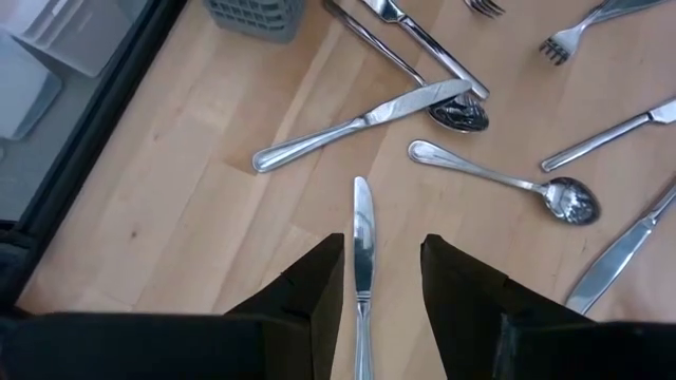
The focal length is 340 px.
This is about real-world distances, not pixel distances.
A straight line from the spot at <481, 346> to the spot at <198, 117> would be 324 mm long.
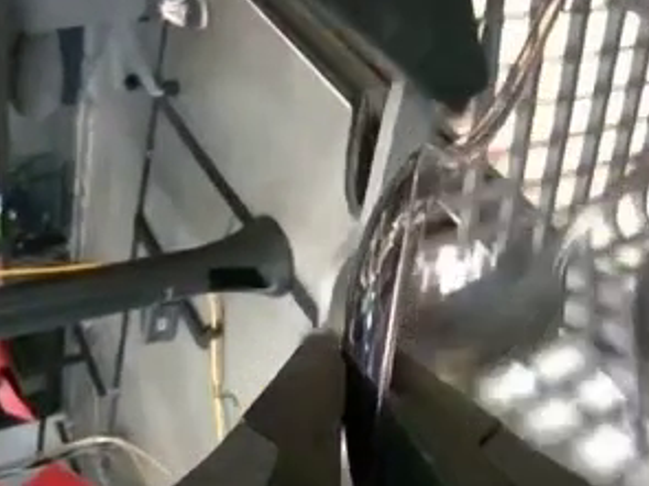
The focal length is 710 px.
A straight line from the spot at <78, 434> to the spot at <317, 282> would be 2814 mm long.
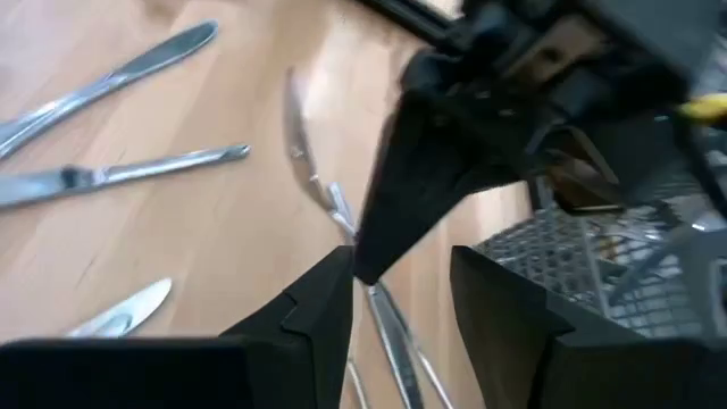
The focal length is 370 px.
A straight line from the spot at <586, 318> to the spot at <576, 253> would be 266 mm long.
